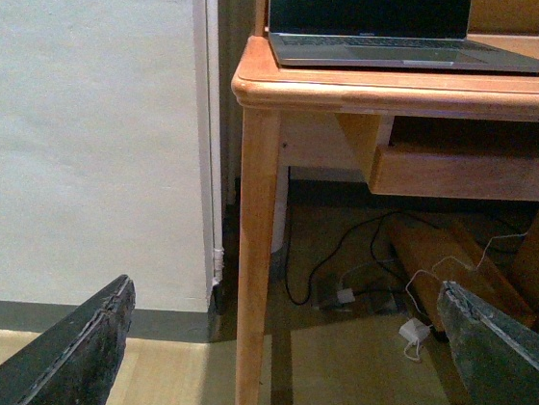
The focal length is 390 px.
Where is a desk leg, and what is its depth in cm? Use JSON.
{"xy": [262, 123], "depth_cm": 36.6}
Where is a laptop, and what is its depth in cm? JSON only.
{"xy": [330, 20], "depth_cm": 57.8}
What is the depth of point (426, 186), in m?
0.381
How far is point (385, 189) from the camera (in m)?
0.390
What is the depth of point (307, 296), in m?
1.128
